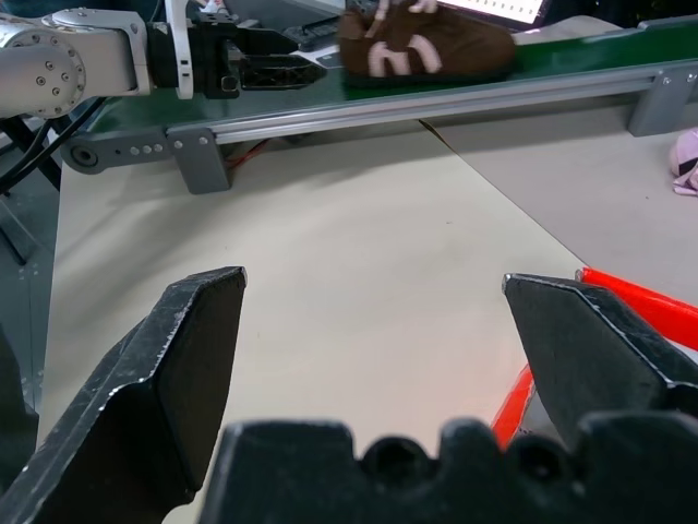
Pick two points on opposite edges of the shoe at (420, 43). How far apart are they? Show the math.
Physical size ~ 15.3 cm
Edges: (339, 43), (514, 43)
Apparent size = 514 - 339 = 175 px
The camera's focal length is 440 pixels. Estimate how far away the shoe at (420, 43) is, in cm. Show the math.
Depth = focal length * physical size / apparent size = 440 * 15.3 / 175 = 38.5 cm
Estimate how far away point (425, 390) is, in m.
0.268
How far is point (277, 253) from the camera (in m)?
0.368
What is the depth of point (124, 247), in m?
0.390
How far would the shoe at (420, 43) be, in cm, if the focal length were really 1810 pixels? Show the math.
Depth = focal length * physical size / apparent size = 1810 * 15.3 / 175 = 158.2 cm
